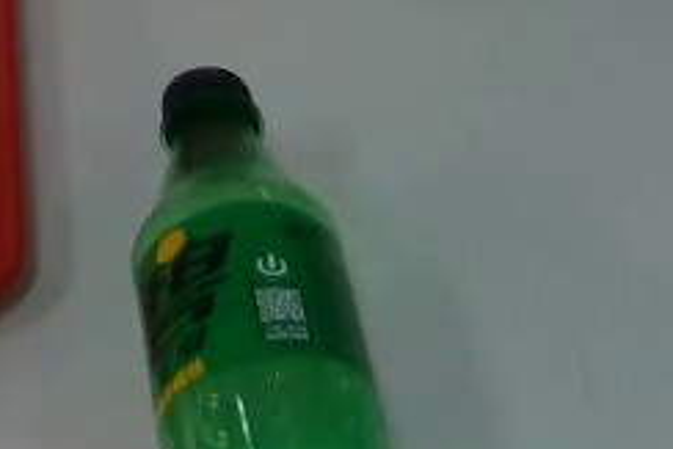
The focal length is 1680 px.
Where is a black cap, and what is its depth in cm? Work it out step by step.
Location: (205, 95)
Opposite edges: (165, 110), (249, 95)
Size in pixels = √((249 - 165)² + (110 - 95)²) = 85 px
Actual size ≈ 2.7 cm
Distance = focal length · actual size / size in pixels = 1680 · 2.7 / 85 = 53.4 cm
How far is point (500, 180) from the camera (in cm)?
56.5
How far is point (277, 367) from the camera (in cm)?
43.8
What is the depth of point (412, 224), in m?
0.553
